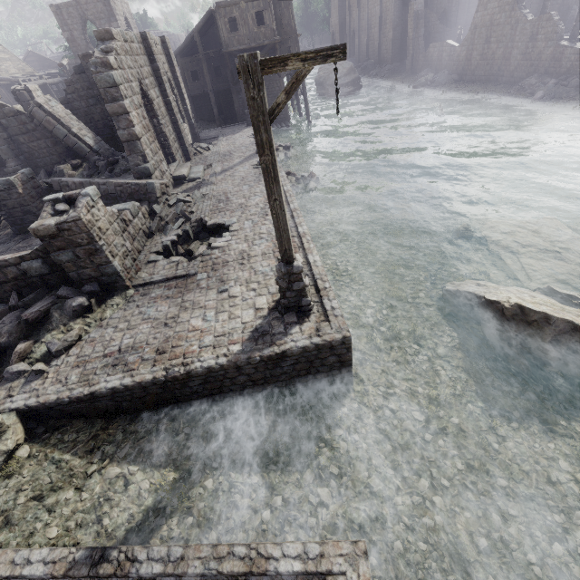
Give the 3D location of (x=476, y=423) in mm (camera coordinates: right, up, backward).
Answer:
(3956, -2839, -6160)

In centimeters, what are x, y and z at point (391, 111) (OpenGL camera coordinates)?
(1076, 1907, -3089)

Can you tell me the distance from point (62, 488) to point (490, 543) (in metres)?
7.51

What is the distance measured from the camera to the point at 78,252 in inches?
304

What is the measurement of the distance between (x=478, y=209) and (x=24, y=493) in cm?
1710

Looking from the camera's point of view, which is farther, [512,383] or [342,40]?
[342,40]

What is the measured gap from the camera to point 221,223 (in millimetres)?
11352

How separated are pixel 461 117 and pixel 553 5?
2015 cm

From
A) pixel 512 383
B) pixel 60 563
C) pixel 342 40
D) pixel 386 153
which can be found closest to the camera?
pixel 60 563

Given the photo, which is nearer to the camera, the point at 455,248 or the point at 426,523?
the point at 426,523

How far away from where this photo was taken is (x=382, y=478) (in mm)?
5527

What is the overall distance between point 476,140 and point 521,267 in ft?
50.8

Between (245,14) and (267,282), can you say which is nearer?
(267,282)

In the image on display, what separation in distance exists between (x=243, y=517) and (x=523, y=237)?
39.8 ft

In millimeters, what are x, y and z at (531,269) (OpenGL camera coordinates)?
(7762, 655, -9320)

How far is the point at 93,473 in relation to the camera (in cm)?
560

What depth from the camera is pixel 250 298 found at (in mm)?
7547

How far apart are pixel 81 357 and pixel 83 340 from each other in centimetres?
62

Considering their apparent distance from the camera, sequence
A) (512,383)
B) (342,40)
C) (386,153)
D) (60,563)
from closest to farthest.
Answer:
(60,563) → (512,383) → (386,153) → (342,40)

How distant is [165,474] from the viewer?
5621 mm

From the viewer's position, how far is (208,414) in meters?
6.59

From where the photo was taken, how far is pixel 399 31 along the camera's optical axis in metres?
40.6

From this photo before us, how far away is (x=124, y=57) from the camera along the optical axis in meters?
12.8
